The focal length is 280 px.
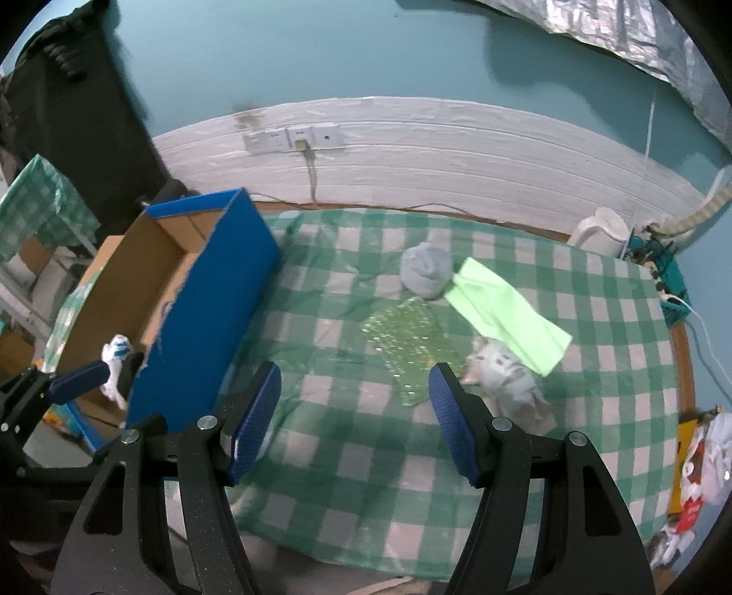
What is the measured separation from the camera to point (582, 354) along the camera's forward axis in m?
0.255

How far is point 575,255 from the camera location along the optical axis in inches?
11.87

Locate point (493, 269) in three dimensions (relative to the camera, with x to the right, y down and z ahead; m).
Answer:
(0.175, -0.034, 0.324)

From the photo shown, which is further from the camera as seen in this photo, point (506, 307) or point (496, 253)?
point (496, 253)

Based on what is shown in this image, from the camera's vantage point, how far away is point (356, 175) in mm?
826

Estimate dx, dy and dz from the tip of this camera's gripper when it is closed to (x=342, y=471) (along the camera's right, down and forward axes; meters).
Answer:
(-0.012, 0.127, 0.100)

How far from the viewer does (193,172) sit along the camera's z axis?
95.6 cm

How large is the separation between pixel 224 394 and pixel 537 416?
12.01 inches

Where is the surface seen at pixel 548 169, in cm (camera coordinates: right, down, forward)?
(53.8, -35.1, 58.7)

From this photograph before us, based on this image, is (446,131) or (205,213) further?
(446,131)

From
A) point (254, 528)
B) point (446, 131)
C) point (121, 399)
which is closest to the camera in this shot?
point (254, 528)

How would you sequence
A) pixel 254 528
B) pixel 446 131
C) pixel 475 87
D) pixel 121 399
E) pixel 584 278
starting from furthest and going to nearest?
1. pixel 446 131
2. pixel 475 87
3. pixel 584 278
4. pixel 121 399
5. pixel 254 528

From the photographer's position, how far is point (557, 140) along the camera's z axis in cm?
50.6

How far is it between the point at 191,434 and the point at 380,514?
0.213 metres

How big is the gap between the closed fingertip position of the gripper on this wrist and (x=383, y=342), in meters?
0.165

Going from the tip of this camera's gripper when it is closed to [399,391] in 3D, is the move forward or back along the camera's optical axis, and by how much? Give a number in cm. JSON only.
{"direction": "forward", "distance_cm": 14.3}

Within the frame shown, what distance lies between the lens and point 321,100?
62.8 cm

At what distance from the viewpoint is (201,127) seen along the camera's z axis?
0.760m

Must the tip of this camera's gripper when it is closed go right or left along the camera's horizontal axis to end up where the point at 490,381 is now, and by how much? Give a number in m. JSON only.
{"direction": "right", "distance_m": 0.123}

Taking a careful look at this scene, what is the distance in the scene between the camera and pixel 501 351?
0.236 meters

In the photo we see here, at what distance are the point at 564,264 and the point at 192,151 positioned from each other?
1.186m

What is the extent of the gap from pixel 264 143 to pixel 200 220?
599mm

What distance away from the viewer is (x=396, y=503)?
0.204 meters

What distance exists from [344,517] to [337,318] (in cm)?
21.1

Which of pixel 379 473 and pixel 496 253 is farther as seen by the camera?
pixel 496 253

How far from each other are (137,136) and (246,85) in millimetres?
575

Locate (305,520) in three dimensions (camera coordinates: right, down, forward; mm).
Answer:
(-44, 203, 195)
